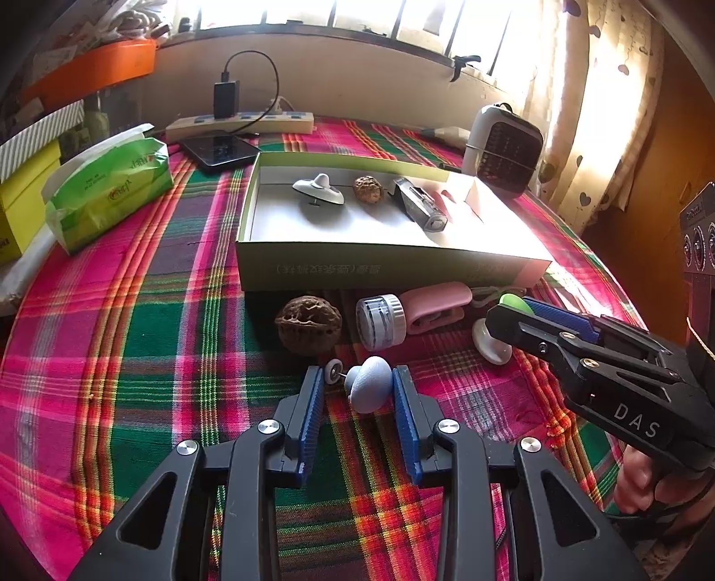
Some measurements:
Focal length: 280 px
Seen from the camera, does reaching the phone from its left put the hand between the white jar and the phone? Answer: no
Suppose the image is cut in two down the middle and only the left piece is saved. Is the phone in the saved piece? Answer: yes
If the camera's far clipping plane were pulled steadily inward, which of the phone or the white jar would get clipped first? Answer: the phone
